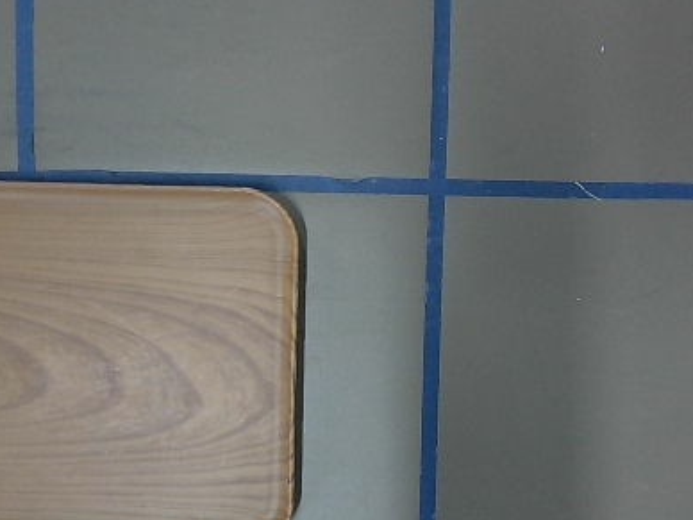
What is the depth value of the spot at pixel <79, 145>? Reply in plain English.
50.0 centimeters, roughly.

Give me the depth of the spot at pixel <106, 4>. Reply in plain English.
About 49.3 centimeters from the camera.

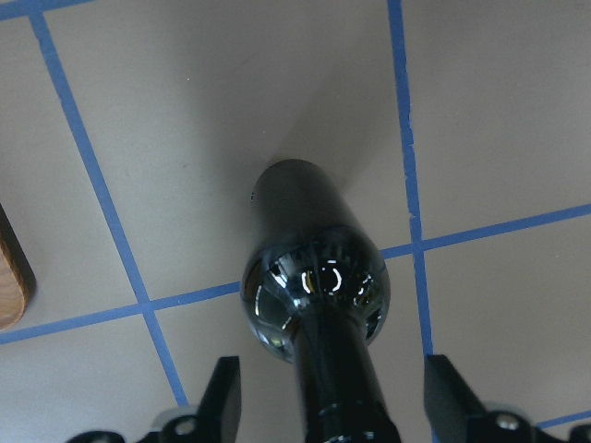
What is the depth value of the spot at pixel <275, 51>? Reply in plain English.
30.6 centimeters, roughly.

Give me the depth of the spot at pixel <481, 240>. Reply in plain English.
About 37.6 centimeters from the camera.

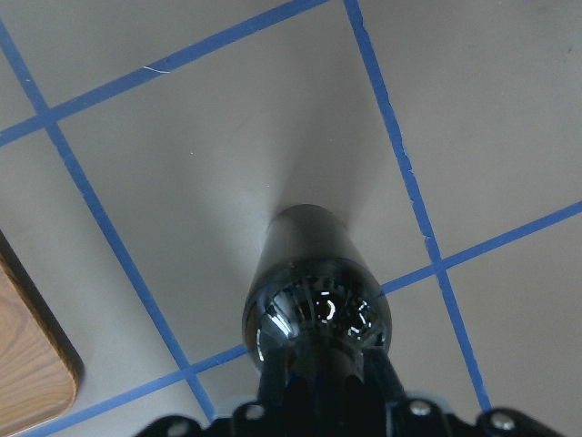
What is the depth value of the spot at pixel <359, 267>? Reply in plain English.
21.8 centimeters, roughly.

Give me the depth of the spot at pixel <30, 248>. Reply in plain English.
About 34.0 centimeters from the camera.

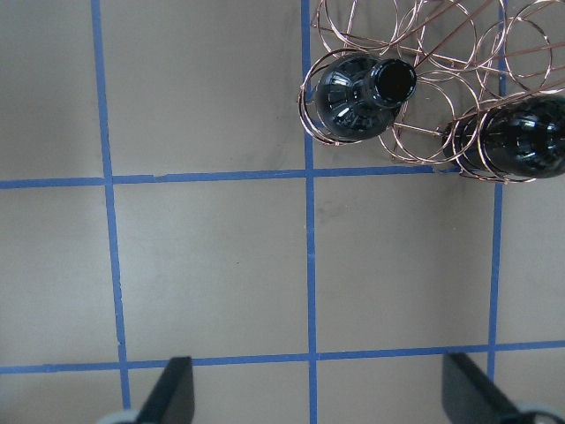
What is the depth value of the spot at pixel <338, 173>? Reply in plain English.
50.4 centimeters, roughly.

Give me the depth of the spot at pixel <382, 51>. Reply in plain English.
About 44.9 centimeters from the camera.

